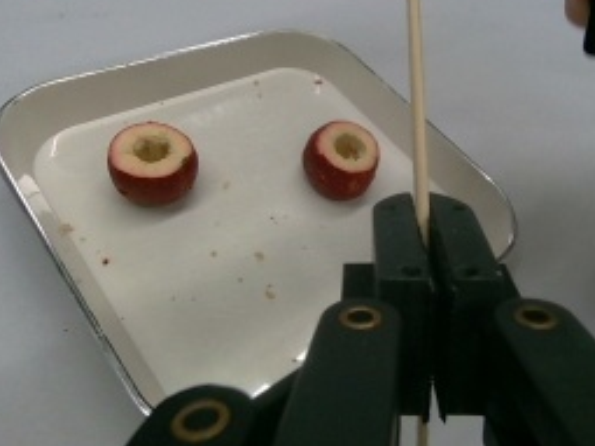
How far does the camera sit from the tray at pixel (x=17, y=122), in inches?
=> Somewhere near 7.4 inches.
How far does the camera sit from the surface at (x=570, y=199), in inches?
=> Somewhere near 9.0 inches.
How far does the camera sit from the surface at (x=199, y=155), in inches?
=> Somewhere near 8.1 inches.
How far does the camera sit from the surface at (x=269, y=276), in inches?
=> Somewhere near 7.0 inches.
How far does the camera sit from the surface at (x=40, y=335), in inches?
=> Somewhere near 6.3 inches.
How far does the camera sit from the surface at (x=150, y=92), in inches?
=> Somewhere near 8.6 inches.
